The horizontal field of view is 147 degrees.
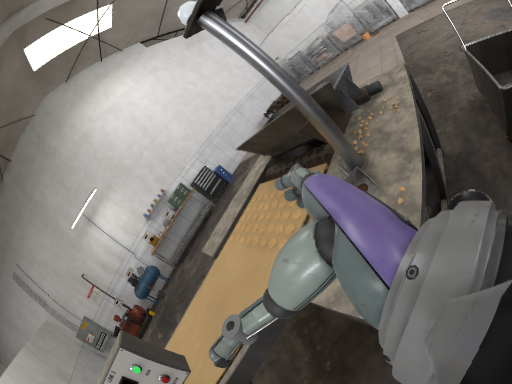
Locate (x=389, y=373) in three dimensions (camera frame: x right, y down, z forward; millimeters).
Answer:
(760, 1034, 610)

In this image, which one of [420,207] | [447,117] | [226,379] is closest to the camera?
[420,207]

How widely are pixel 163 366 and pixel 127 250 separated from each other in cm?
575.6

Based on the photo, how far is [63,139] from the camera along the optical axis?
156.96 inches

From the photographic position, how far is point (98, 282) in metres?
4.131

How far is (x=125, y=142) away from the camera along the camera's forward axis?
5.119m

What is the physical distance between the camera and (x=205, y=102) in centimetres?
666.9

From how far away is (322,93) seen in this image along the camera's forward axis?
2.385ft

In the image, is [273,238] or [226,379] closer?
[226,379]

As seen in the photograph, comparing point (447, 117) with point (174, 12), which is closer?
point (447, 117)

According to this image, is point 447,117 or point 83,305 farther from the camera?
point 83,305

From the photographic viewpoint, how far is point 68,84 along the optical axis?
399.6 centimetres

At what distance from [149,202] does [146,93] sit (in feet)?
12.275

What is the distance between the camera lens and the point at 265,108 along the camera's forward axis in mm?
8034

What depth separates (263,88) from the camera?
816.1cm

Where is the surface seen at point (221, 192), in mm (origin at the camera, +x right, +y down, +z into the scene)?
(-1118, 16, 6415)

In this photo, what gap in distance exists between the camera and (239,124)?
7269 millimetres

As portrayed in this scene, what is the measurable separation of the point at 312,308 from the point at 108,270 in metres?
5.751

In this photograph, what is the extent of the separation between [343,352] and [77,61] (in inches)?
353.12

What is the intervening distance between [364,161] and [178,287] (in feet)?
15.354

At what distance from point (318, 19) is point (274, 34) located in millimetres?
2302

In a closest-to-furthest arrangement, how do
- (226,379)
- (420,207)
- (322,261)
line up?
(322,261) → (420,207) → (226,379)

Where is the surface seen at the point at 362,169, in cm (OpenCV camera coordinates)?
(41.7, -8.8, 70.4)
